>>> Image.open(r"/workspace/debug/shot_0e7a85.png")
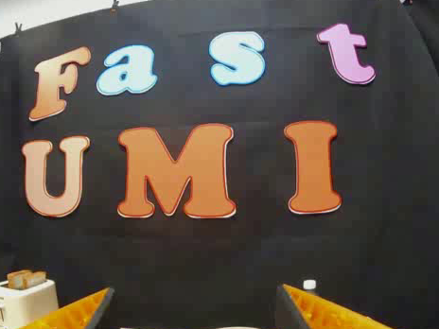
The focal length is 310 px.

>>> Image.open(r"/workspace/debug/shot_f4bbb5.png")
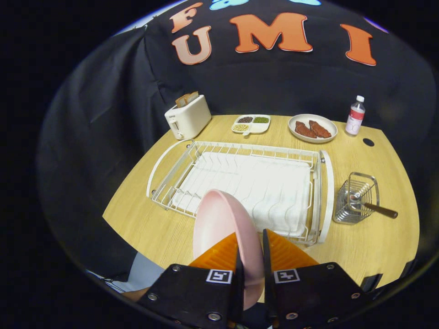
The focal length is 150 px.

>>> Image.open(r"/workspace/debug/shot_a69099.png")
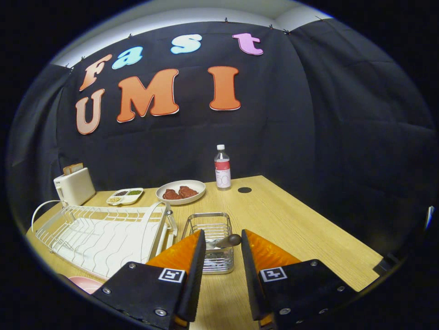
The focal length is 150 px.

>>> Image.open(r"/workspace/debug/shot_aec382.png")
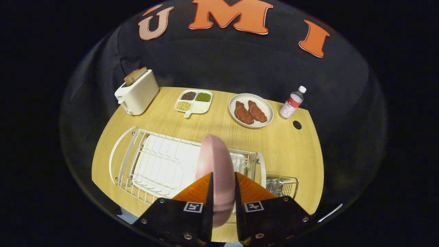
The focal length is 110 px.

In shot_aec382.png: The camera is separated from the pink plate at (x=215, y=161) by 12.0 cm.
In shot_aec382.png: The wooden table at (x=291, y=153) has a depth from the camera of 35.4 cm.
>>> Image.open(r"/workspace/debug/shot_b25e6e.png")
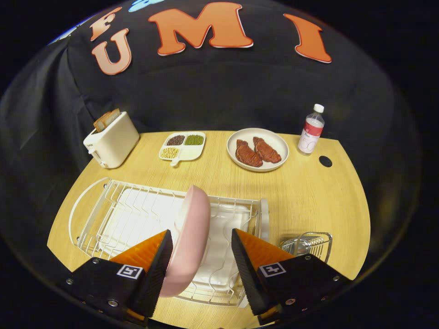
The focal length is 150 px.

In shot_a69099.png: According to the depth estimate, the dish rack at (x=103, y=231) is 26.8 cm from the camera.
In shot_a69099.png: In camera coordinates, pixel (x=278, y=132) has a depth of 70.9 cm.
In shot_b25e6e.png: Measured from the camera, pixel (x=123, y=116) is 44.7 cm away.
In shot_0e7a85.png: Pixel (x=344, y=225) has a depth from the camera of 79.0 cm.
